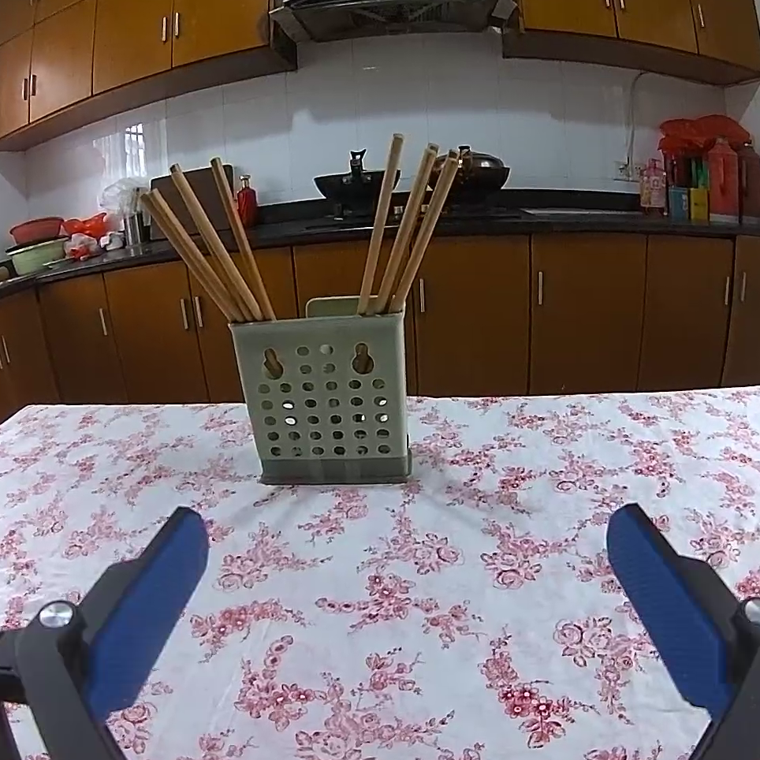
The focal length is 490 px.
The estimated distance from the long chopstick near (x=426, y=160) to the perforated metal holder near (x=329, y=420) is 0.200 metres.
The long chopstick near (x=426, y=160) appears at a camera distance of 0.266 metres.
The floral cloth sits 0.206 metres from the camera.
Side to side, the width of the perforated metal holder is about 0.123 metres.
